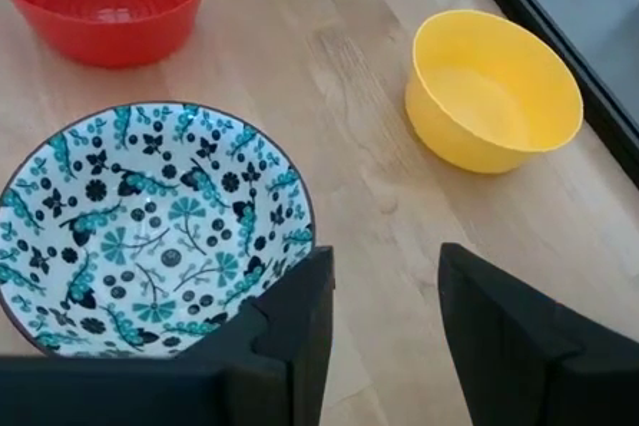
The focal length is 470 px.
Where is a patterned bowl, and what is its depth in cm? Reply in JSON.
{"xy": [152, 221], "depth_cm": 22.7}
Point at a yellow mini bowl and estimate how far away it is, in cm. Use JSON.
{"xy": [493, 93], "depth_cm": 34.8}
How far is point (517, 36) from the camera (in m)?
0.328
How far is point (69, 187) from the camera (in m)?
0.199
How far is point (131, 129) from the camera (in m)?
0.210
